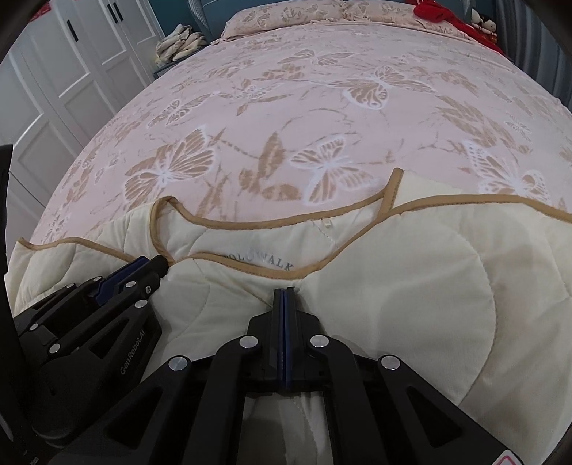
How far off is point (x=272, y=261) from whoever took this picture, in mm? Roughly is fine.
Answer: 124
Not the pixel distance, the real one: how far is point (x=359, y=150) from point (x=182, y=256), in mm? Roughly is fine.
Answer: 149
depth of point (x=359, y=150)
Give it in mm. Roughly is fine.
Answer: 159
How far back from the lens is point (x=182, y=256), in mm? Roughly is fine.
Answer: 141
